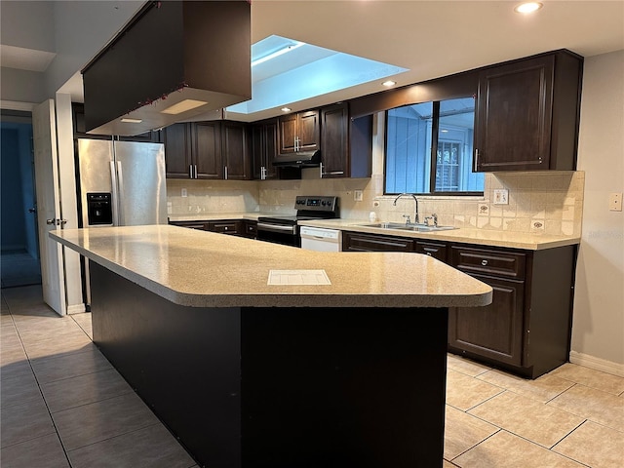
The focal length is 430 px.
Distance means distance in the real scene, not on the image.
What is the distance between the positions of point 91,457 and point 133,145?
10.7 ft

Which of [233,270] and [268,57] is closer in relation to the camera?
[233,270]

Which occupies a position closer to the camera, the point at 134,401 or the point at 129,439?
the point at 129,439

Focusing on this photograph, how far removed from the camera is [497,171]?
3.11 meters

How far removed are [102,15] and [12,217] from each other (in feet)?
25.1

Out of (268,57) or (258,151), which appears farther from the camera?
(258,151)

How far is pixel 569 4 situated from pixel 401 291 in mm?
1819

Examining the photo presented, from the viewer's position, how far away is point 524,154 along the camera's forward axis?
2.95 meters

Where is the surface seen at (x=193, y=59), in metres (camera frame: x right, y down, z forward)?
(-0.48, -0.71, 1.74)

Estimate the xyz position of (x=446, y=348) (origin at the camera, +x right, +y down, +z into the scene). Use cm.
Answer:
(49, 42, 158)

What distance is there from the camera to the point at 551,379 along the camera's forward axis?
2.85 meters

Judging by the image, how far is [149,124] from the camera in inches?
102

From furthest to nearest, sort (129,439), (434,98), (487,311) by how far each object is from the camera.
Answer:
(434,98) > (487,311) > (129,439)

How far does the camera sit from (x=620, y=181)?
2.82 m

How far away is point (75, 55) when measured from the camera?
10.4ft

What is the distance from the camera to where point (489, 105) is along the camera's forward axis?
3.14m

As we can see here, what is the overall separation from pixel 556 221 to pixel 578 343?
89 centimetres

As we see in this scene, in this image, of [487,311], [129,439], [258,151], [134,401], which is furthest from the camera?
[258,151]

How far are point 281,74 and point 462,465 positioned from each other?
13.6 feet

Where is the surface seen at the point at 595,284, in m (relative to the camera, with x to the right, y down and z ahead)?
(1.98, 0.35, 2.99)

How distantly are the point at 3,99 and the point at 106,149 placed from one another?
1.05m

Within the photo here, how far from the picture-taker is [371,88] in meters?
3.83

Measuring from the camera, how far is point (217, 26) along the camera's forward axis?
180 centimetres
